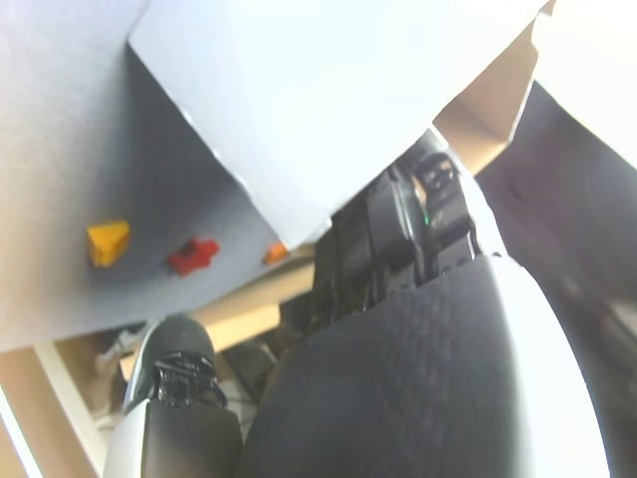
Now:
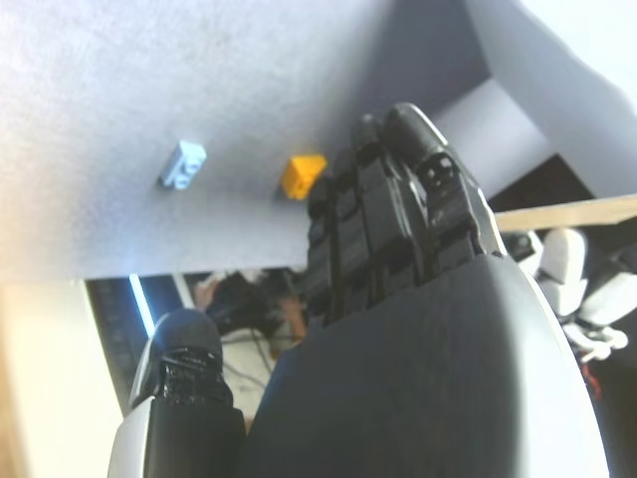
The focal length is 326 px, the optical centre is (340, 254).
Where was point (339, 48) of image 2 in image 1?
[86, 140]
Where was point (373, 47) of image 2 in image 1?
[126, 134]
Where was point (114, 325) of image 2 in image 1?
out of view
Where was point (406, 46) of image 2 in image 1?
[164, 128]
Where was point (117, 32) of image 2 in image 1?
out of view
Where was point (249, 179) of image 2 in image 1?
[44, 255]
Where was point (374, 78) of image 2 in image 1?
[144, 155]
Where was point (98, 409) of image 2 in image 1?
out of view
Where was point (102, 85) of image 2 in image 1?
out of view
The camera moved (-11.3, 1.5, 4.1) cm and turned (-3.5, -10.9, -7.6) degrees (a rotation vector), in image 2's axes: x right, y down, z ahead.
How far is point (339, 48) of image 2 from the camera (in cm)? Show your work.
In image 1: (86, 140)
Lens distortion: small
With the camera's turn undone = (86, 140) rotated by (3.5, 10.9, 7.6) degrees = (185, 105)
Shift in x = 185 − 339 = -154 px
Pixels from centre = 185 − 340 = -155 px
Depth = (focal length × move right − pixels from centre × move ahead) / shift = (326 × (-11.3) − (-155) × 4.1) / (-154) = (-3683.8 − (-635.5)) / (-154) = -3048.3 / (-154) = 19.8 cm
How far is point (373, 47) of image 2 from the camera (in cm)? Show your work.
In image 1: (126, 134)
Lens distortion: small
With the camera's turn undone = (126, 134) rotated by (3.5, 10.9, 7.6) degrees = (219, 102)
Shift in x = 219 − 373 = -154 px
Pixels from centre = 219 − 340 = -121 px
Depth = (focal length × move right − pixels from centre × move ahead) / shift = (326 × (-11.3) − (-121) × 4.1) / (-154) = (-3683.8 − (-496.1)) / (-154) = -3187.7 / (-154) = 20.7 cm
